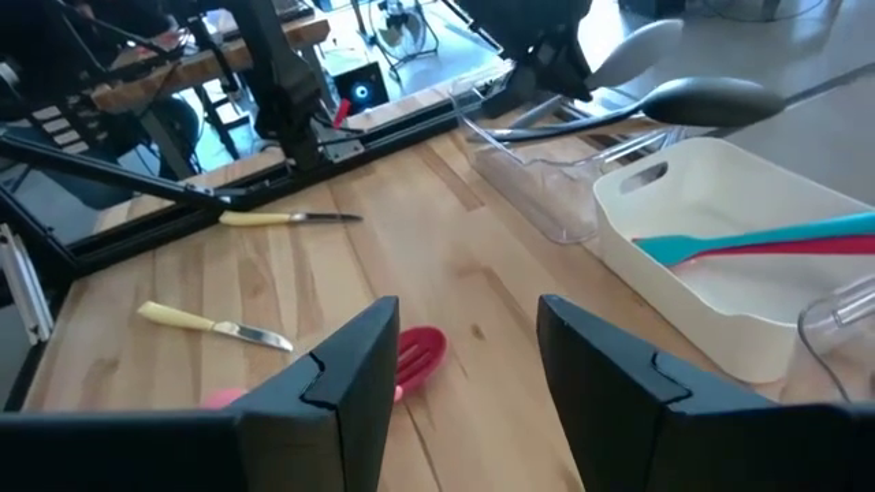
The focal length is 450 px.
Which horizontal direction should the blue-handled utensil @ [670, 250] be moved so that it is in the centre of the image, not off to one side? left
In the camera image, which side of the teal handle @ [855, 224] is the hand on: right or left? left
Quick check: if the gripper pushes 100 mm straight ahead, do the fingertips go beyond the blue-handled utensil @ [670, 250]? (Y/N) N
